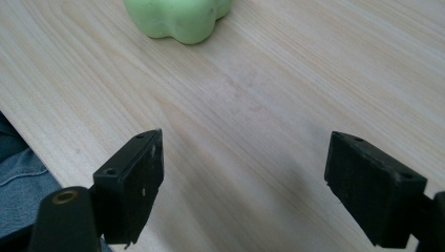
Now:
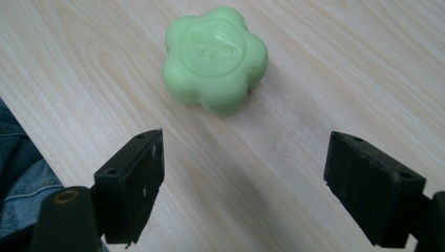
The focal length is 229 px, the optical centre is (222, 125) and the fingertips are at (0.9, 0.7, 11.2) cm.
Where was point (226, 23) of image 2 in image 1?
out of view
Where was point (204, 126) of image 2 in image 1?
[176, 59]
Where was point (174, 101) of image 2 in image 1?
[142, 37]
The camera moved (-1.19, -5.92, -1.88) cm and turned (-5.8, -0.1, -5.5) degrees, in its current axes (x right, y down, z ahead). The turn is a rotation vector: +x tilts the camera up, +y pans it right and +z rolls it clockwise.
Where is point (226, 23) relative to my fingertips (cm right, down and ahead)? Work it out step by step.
Match in image 1: out of view, so can't triangulate
Estimated depth ≈ 13.5 cm
Right of the camera = (x − centre x) × depth ÷ focal length = (226 − 222) × 13.5 ÷ 229 = 0.2 cm
Down from the camera = (y − centre y) × depth ÷ focal length = (23 − 125) × 13.5 ÷ 229 = -6.0 cm
Offset = (right, down, depth) − fingertips = (0.2, -6.0, 13.5) − (0.9, 0.7, 11.2) = (-0.7, -6.7, 2.3) cm
Between the fingers? no
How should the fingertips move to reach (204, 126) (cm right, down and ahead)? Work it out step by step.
Match in image 1: (176, 59)
Lens distortion: small
With the camera's turn undone = (176, 59) rotated by (5.8, 0.1, 5.5) degrees = (183, 29)
Parallax in y = 29 − 126 = -97 px
Pixels from centre = 29 − 125 = -96 px
Depth = (focal length × move down − pixels from centre × move ahead) ÷ parallax = (229 × (-5.92) − (-96) × (-1.88)) ÷ (-97) = (-1355.68 − 180.48) ÷ (-97) = -1536.16 ÷ (-97) = 15.8 cm
Right of the camera = (x − centre x) × depth ÷ focal length = (204 − 222) × 15.8 ÷ 229 = -1.2 cm
Down from the camera = (y − centre y) × depth ÷ focal length = (126 − 125) × 15.8 ÷ 229 = 0.1 cm
Offset = (right, down, depth) − fingertips = (-1.2, 0.1, 15.8) − (0.9, 0.7, 11.2) = (-2.1, -0.6, 4.6) cm
Between the fingers? no
